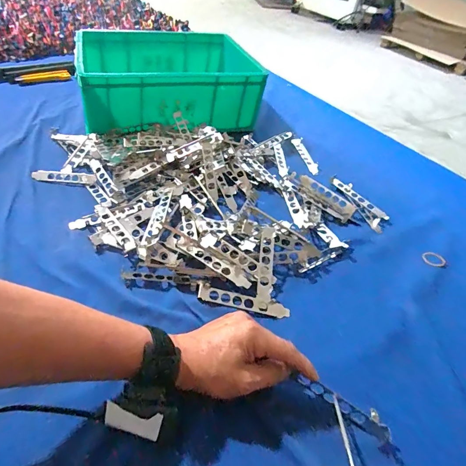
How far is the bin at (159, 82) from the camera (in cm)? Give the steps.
Edges: (75, 76), (267, 76)
Real span ≈ 47.2 cm
Span in pixels = 267 - 75 = 192 px
Focal length ≈ 330 px
Distance = focal length * real span / span in pixels = 330 * 47.2 / 192 = 81.1 cm
